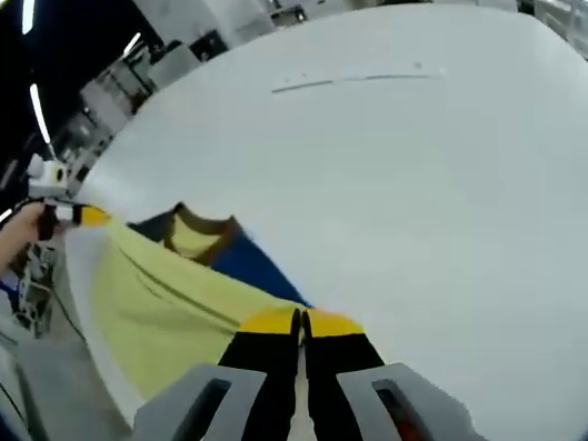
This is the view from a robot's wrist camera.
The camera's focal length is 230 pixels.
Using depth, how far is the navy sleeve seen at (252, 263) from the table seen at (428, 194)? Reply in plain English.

I get 15.5 centimetres.

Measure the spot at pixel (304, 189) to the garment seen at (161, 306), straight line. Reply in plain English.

The distance is about 19.6 centimetres.

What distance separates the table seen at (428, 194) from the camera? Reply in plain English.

I'd estimate 16.5 centimetres.

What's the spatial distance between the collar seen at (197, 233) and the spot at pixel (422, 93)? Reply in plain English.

Roughly 31.5 centimetres.

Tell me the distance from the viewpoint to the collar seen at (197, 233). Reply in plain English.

25.3 centimetres from the camera.

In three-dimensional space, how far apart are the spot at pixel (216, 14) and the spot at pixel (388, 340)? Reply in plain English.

~300.9 centimetres

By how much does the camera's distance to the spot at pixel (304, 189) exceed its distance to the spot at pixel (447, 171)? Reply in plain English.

Around 5.8 centimetres deeper.

